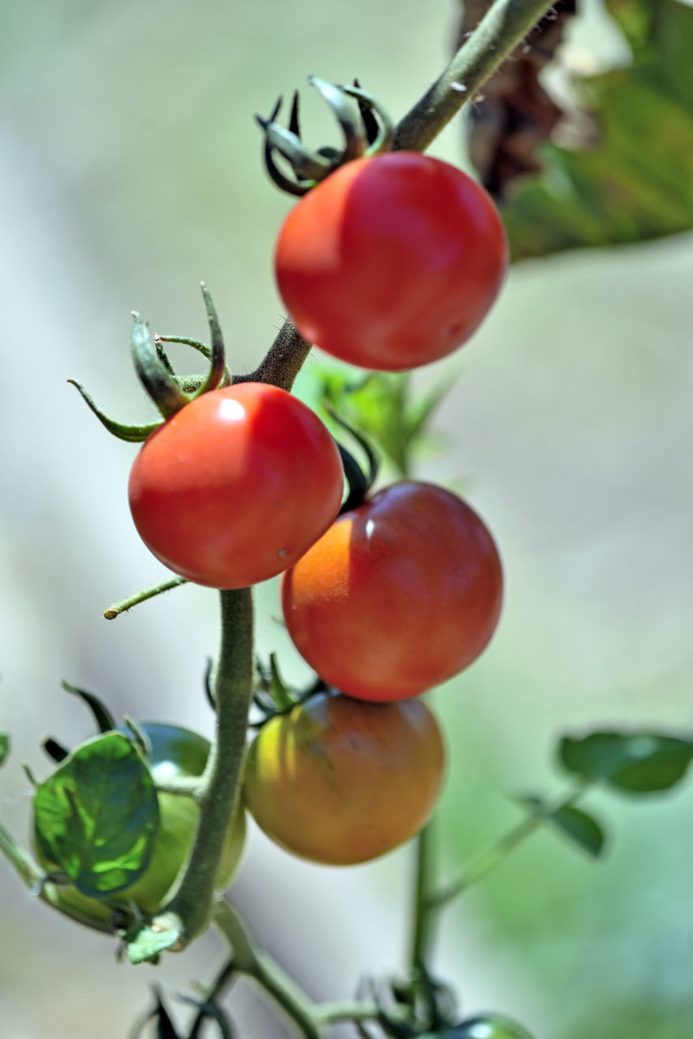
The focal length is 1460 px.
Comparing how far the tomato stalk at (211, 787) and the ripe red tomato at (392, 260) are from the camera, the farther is the tomato stalk.
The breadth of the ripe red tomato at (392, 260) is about 27 millimetres.
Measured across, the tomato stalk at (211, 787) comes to 5 millimetres.
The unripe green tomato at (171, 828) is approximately 33 millimetres in width.
